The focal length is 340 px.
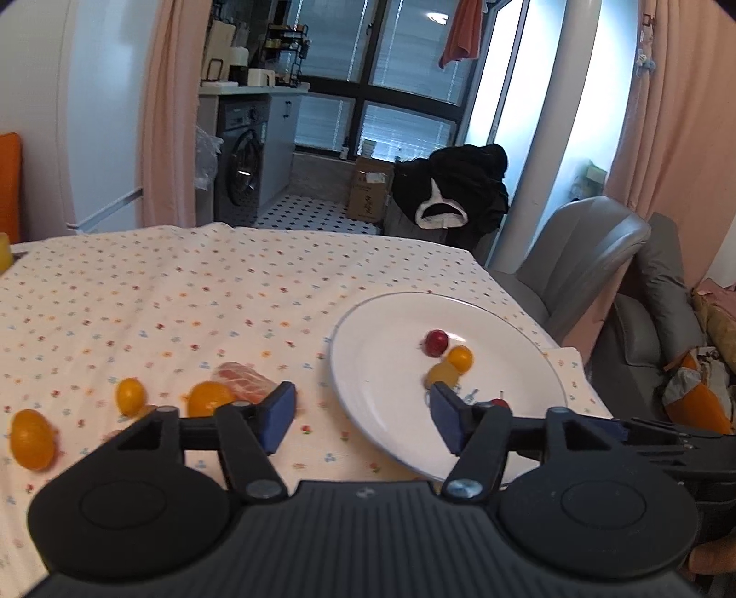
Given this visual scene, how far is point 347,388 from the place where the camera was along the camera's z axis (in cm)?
23.5

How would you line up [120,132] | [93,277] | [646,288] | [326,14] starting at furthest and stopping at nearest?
[326,14] > [646,288] > [120,132] > [93,277]

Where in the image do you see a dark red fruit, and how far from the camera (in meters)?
(436,342), 0.306 meters

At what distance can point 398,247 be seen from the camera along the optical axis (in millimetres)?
511

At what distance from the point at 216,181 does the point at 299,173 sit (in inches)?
50.70

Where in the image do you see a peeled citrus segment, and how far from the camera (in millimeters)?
(244, 380), 231 millimeters

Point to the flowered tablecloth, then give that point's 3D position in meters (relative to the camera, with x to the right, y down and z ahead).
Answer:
(184, 295), at (-0.187, -0.013, 0.320)

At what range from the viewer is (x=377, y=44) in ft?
6.73

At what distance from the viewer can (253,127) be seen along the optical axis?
1.62 meters

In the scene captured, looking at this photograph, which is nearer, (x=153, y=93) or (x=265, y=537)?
(x=265, y=537)

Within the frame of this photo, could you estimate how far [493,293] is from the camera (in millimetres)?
454

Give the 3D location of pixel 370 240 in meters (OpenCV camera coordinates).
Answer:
(0.009, -0.101, 0.513)

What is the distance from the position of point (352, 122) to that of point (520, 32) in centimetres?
150.9

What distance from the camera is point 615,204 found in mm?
881

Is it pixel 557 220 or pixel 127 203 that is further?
pixel 557 220

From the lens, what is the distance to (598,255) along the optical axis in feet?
2.67

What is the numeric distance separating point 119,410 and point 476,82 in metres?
2.73

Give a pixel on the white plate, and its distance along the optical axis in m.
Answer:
[368,368], 0.279 m

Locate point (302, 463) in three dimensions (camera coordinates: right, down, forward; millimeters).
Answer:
(-42, 104, 209)

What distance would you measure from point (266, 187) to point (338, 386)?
2.23 m

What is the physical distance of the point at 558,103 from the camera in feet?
3.02
